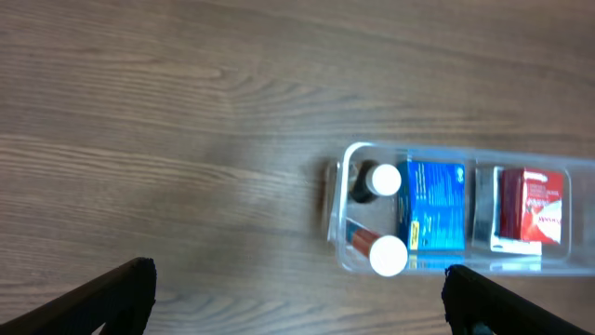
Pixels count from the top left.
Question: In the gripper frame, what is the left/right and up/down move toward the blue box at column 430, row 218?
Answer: 16.4 cm right; 14.8 cm down

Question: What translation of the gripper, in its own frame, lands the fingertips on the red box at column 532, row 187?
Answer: 27.5 cm right; 10.3 cm down; 23.6 cm forward

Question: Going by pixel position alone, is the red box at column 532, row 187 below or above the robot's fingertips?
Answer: above

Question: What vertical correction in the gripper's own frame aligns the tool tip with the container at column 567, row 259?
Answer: 19.3 cm down

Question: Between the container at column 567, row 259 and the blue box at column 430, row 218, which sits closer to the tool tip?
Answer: blue box

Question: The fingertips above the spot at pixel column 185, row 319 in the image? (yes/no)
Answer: yes

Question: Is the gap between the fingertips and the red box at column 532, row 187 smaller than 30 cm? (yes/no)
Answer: no

